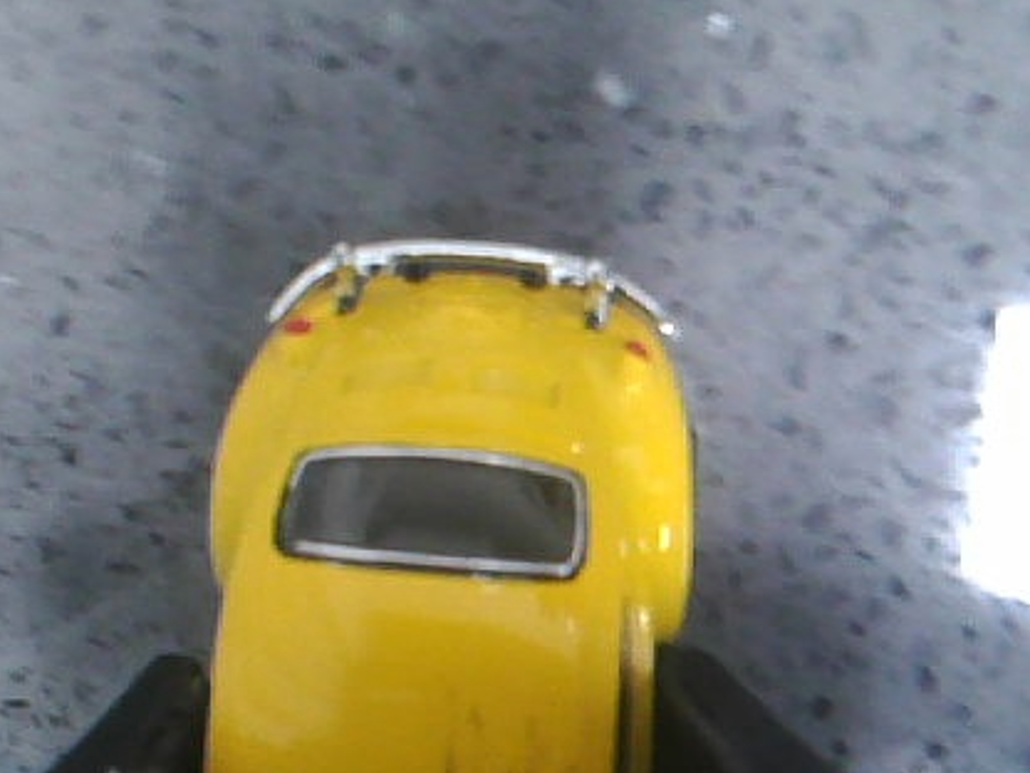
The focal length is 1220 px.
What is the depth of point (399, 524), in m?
0.096
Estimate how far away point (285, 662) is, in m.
0.094
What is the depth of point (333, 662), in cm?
9.3
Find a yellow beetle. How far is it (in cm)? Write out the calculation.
Pixel: (451, 484)
Edge pixels: (213, 666), (649, 686)
Span in pixels = √((649 - 213)² + (686 - 666)²) = 436 px
Actual span ≈ 3.4 cm
Depth = focal length × actual span / span in pixels = 1220 × 3.4 / 436 = 9.5 cm
